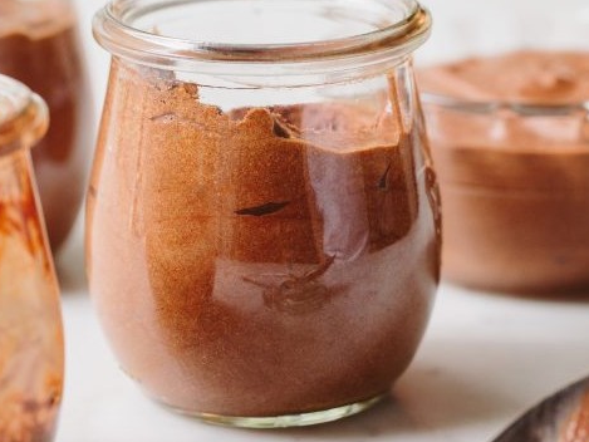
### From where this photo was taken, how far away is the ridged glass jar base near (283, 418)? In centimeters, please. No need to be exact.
44

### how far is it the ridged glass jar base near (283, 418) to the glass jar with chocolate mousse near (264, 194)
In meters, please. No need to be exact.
0.05

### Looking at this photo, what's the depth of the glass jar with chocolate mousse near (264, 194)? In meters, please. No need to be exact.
0.42

